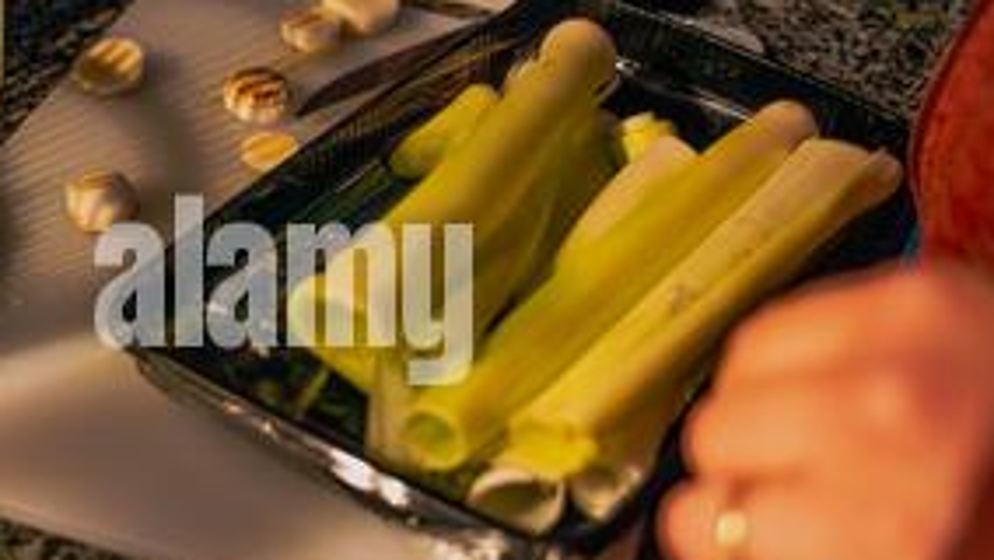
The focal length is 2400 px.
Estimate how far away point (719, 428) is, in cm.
61.6
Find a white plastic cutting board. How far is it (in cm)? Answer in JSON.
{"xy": [96, 404], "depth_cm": 79.4}
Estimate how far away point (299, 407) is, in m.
0.76
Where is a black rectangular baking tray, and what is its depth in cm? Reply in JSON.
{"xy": [369, 187], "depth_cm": 85.6}
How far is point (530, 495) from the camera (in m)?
0.74
